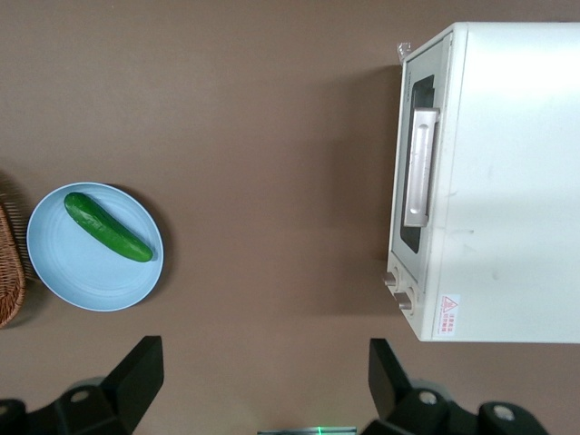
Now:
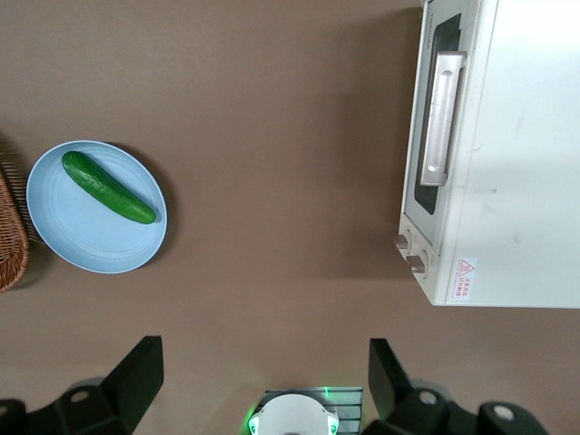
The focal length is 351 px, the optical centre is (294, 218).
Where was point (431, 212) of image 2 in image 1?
[416, 251]
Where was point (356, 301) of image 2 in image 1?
[348, 337]
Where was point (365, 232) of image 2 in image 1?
[355, 269]
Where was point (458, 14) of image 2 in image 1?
[432, 75]
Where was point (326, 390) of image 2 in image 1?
[319, 430]
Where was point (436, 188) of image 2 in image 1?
[419, 229]
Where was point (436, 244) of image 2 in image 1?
[420, 282]
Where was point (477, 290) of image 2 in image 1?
[461, 325]
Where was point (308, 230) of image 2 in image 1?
[300, 267]
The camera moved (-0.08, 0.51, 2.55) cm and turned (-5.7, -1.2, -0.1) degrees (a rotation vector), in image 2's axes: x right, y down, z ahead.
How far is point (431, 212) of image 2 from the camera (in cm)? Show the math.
Same point in image 1: (416, 251)
Lens distortion: small
Corrected for the turn = (416, 251) rotated by (5.7, 1.2, 0.1) degrees = (424, 216)
Disparity in x = 424 - 431 = -7 px, too small to triangulate
Depth by eye ≈ 42.6 cm
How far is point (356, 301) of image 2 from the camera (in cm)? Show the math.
Same point in image 1: (348, 337)
Lens distortion: small
Corrected for the turn = (348, 337) rotated by (5.7, 1.2, 0.1) degrees = (354, 300)
Disparity in x = 354 - 356 = -2 px, too small to triangulate
Depth by eye ≈ 64.4 cm
